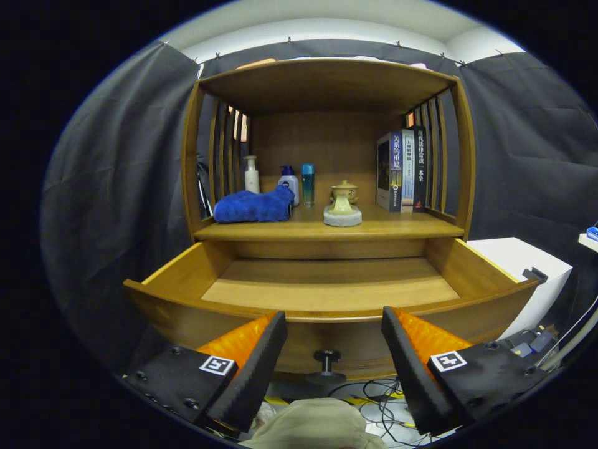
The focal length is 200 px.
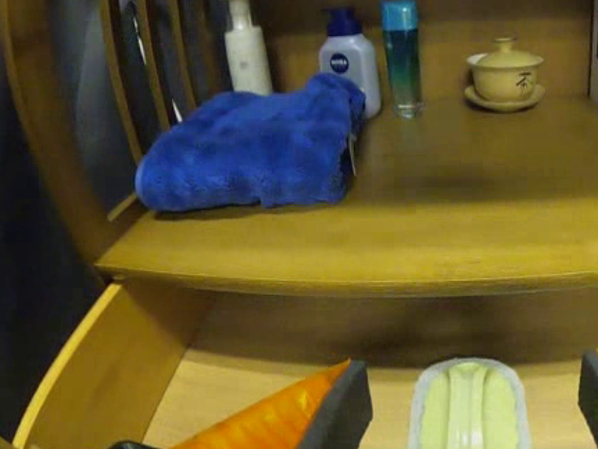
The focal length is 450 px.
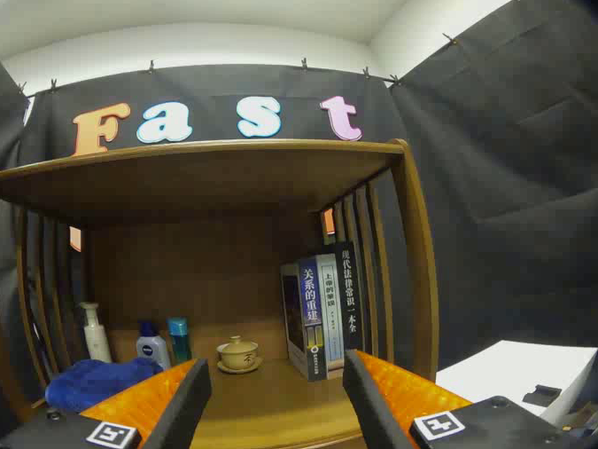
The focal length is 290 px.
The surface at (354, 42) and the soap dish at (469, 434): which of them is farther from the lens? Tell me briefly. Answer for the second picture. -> Looks like the surface at (354, 42).
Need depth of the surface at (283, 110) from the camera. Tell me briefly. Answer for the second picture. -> 0.358m.
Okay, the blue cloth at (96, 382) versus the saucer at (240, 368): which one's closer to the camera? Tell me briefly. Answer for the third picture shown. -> Should be the blue cloth.
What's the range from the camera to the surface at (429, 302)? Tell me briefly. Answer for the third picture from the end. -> About 0.266m from the camera.
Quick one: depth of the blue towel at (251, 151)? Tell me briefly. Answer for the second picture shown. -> Looks like 0.311m.
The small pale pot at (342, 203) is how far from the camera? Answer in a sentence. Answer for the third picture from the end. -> The depth is 0.378m.
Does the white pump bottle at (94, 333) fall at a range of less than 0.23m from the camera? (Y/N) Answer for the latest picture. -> N
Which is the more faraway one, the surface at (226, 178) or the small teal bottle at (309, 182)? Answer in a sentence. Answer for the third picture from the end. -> The small teal bottle at (309, 182) is further away.
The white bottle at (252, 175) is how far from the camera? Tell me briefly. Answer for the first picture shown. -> Roughly 0.599m.
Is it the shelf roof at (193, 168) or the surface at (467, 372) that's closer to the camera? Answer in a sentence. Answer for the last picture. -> Pretty sure it's the shelf roof at (193, 168).
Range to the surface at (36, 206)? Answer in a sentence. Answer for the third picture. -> Its depth is about 0.296m.
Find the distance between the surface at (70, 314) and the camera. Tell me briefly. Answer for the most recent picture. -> Estimated at 0.376m.
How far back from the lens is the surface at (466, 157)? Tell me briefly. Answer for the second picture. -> Maybe 0.348m.
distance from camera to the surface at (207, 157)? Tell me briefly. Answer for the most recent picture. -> Roughly 0.279m from the viewpoint.
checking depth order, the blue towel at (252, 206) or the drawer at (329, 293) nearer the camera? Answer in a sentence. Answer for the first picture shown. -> The drawer is the nearer one.
